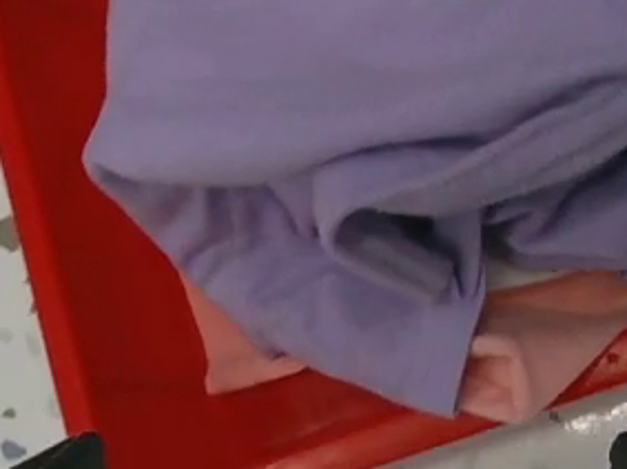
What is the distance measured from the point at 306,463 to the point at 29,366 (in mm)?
204

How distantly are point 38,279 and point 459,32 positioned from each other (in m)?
0.198

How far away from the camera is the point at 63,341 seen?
1.028 feet

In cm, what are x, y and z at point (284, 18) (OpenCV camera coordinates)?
(-0.6, -5.0, 21.3)

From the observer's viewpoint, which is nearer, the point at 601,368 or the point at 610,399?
the point at 601,368

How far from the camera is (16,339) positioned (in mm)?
425

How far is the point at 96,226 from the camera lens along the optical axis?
0.351 meters

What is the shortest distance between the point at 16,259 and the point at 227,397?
5.68 inches

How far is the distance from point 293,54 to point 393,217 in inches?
1.77

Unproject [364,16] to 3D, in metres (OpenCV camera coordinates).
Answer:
(0.011, -0.047, 0.199)

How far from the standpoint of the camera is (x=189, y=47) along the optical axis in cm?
22.9

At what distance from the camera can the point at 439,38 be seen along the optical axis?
187 millimetres

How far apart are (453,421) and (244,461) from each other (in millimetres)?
74

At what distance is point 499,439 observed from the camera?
1.043 feet

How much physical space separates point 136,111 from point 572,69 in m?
0.114

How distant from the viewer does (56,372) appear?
0.311 m

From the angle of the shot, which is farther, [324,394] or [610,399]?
[324,394]

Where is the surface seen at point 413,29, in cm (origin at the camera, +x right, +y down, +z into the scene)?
(2.1, -4.3, 19.2)

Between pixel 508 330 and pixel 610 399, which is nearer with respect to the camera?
pixel 508 330

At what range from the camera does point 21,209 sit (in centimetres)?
33.1

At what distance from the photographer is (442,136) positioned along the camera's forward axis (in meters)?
0.187

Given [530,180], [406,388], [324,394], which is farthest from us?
[324,394]

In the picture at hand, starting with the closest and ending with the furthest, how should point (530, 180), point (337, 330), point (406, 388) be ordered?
point (530, 180) → point (406, 388) → point (337, 330)
